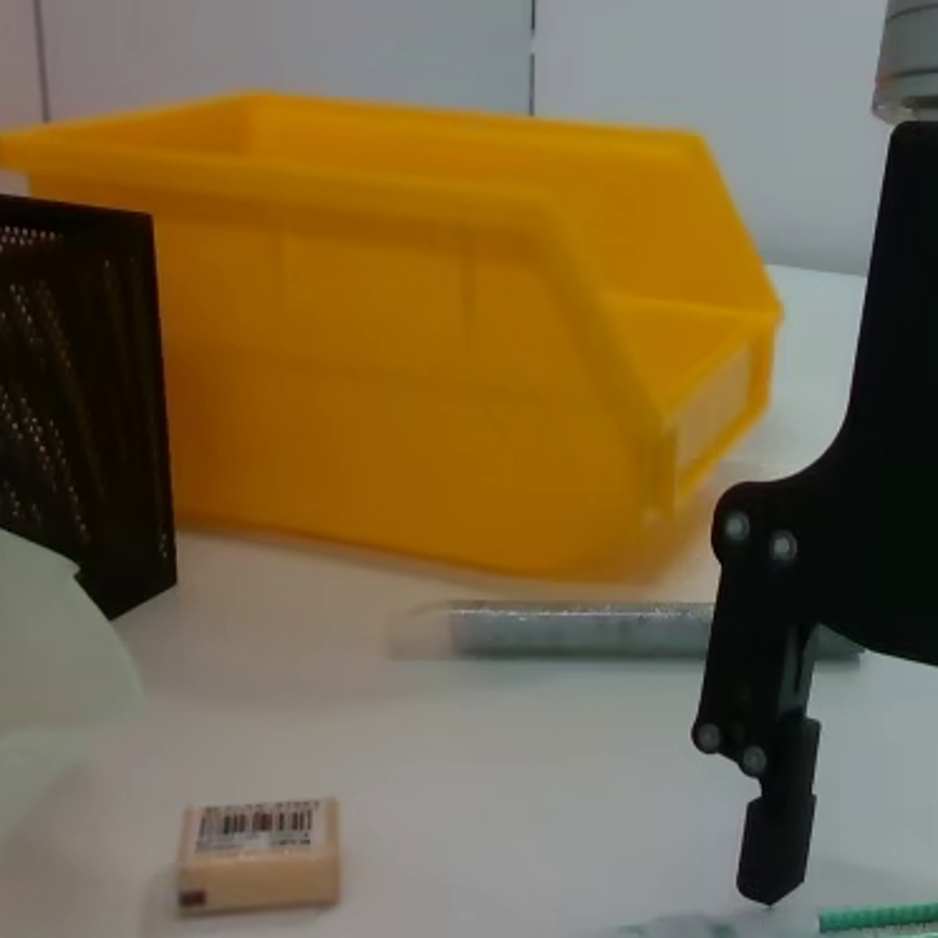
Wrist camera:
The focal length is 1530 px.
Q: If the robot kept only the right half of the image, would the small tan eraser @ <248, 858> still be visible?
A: no
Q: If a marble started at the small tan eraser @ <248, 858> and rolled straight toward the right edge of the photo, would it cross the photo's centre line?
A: yes
